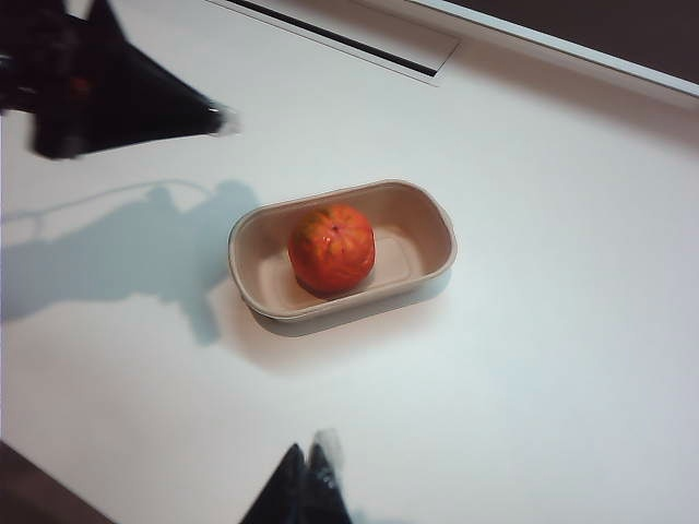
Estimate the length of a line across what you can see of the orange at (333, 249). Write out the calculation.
Physical size: about 7.4 cm
Edges: (289, 261), (375, 239)
Size in the image = sqrt((375 - 289)^2 + (261 - 239)^2) = 89 px
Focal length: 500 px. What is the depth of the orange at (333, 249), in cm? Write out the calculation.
Depth = focal length * physical size / size in the image = 500 * 7.4 / 89 = 41.6 cm
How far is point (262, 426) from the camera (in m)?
0.380
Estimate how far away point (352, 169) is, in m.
0.534
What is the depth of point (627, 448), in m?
0.383
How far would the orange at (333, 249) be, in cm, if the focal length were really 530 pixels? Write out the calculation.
Depth = focal length * physical size / size in the image = 530 * 7.4 / 89 = 44.1 cm
